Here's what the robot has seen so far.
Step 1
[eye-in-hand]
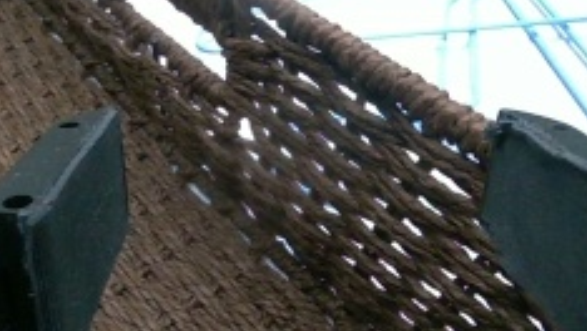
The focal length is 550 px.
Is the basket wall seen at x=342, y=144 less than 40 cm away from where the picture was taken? Yep.
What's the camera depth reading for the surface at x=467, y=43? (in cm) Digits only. 36.7
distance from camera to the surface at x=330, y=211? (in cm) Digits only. 19.2
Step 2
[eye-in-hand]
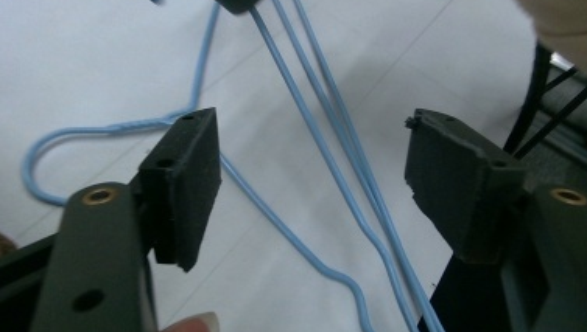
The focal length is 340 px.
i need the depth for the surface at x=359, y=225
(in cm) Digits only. 21.3
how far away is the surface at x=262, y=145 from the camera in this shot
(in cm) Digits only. 23.0
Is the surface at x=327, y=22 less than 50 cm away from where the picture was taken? Yep.
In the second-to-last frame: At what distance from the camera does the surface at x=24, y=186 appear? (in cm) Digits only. 7.7
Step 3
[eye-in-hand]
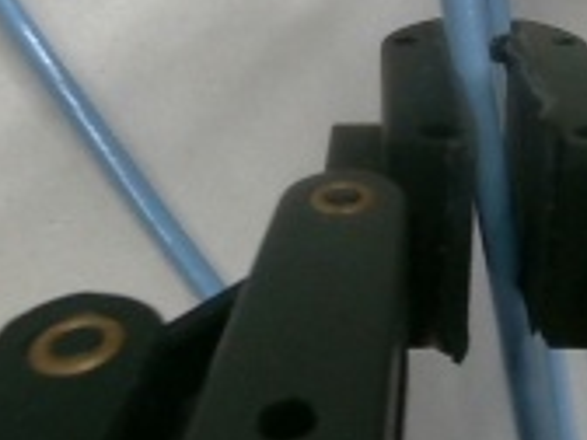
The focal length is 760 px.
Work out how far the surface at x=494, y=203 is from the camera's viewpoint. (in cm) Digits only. 9.8
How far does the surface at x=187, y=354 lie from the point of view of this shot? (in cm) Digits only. 7.2
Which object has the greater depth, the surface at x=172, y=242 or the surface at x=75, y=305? surface at x=172, y=242
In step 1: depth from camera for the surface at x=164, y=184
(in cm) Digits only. 25.7
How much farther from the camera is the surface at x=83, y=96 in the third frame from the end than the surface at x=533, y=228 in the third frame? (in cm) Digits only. 20.1
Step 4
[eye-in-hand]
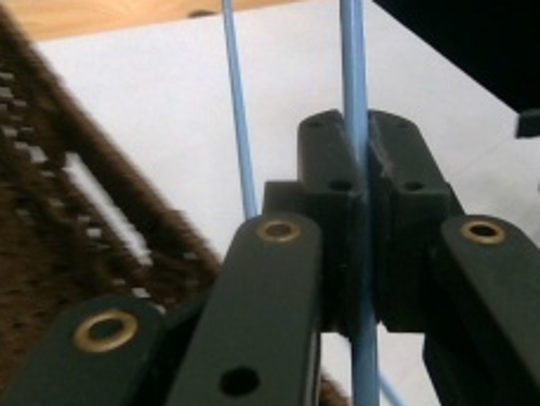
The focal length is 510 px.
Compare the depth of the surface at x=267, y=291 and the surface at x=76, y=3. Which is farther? surface at x=76, y=3
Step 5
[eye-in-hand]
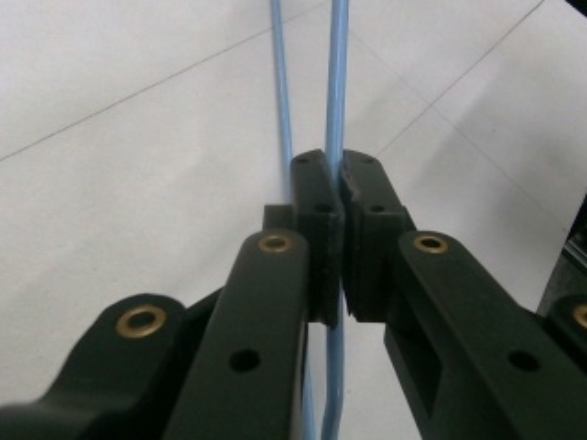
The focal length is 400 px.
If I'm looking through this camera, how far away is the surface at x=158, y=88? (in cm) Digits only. 17.9
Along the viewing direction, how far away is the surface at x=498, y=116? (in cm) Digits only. 24.9
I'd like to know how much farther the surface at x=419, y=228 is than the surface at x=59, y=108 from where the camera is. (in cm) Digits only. 3.1
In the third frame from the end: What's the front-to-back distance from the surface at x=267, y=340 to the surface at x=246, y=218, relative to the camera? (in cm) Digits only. 8.0
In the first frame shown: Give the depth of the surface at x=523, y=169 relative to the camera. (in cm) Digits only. 10.2
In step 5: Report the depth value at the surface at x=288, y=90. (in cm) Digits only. 20.3
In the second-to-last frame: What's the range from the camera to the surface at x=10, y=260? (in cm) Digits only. 30.3
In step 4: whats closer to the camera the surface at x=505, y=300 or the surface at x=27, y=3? surface at x=505, y=300
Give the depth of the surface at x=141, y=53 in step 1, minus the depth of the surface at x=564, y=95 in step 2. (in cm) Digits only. -84.7
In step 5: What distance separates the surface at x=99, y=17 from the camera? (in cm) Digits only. 18.6
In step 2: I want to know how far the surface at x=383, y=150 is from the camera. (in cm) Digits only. 24.4
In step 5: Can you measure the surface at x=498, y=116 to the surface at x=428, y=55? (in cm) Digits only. 5.9
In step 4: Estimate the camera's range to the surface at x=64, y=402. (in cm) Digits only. 5.3
